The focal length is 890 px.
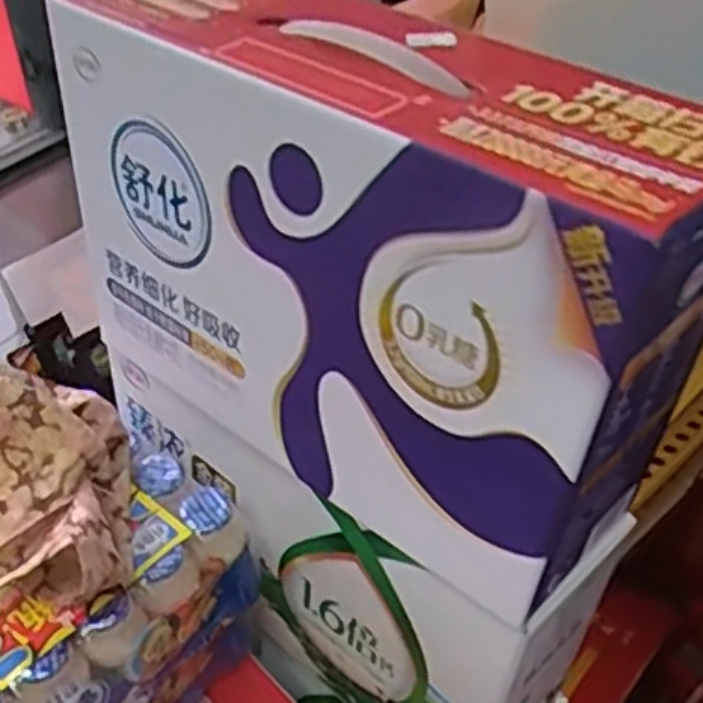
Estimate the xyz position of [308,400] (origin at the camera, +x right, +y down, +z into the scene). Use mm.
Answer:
(-22, 25, 456)

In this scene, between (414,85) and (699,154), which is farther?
(414,85)

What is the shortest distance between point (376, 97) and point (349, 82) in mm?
17

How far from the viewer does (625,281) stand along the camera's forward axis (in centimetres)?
30.9

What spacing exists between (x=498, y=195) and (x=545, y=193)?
0.018m

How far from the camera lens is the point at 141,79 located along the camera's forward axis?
417mm

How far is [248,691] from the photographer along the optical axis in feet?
2.043

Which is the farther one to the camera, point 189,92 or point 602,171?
point 189,92

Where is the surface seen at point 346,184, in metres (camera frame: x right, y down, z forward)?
(-0.003, -0.066, 0.368)

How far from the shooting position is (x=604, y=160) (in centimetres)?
33.3

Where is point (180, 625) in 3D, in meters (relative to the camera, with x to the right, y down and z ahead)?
(-0.101, 0.163, 0.510)

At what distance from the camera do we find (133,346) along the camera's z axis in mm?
560

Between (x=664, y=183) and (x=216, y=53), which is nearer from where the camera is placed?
(x=664, y=183)

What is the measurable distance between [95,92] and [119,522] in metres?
0.234

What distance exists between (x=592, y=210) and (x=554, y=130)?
59 millimetres

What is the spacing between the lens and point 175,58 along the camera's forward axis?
39.5cm

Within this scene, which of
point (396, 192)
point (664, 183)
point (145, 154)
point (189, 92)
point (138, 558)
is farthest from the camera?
point (138, 558)

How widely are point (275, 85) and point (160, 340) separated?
20.4 cm

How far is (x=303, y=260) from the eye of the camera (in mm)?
409

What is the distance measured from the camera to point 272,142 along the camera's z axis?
0.383 m

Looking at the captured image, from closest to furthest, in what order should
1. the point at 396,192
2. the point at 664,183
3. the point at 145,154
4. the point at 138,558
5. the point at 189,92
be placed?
the point at 664,183 < the point at 396,192 < the point at 189,92 < the point at 145,154 < the point at 138,558

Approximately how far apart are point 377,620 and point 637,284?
293mm

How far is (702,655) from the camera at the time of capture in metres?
1.070
